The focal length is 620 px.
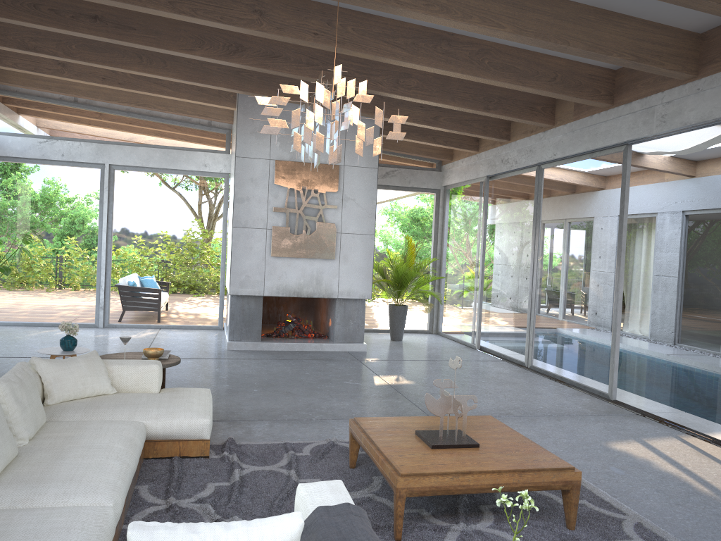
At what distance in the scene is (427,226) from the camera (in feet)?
37.9

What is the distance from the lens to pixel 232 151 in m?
9.84

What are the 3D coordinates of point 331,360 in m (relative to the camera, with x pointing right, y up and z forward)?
(-0.39, -1.19, 8.30)

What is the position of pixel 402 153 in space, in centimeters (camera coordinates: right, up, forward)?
(76, 212, 1135)

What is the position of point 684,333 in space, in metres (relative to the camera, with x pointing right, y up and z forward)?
(5.90, -1.15, 11.37)

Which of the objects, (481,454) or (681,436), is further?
(681,436)

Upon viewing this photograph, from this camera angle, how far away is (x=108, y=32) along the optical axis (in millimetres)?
6509

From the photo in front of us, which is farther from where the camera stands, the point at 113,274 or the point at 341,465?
the point at 113,274

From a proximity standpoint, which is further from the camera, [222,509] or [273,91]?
[273,91]

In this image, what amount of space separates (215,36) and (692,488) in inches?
239

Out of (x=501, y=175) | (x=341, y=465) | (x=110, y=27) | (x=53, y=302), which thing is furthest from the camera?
(x=53, y=302)

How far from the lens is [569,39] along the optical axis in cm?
517

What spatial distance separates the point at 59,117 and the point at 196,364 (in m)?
5.22

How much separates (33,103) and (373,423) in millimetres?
8704

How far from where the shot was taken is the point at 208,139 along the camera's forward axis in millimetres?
10584

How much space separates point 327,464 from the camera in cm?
424

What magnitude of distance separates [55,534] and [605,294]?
5.97m

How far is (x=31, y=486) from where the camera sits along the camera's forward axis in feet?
9.40

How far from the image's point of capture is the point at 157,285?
1049cm

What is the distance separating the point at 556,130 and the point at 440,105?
4.94 feet

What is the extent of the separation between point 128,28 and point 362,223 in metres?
3.99

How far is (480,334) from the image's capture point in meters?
9.86

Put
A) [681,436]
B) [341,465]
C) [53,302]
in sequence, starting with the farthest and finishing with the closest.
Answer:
[53,302]
[681,436]
[341,465]
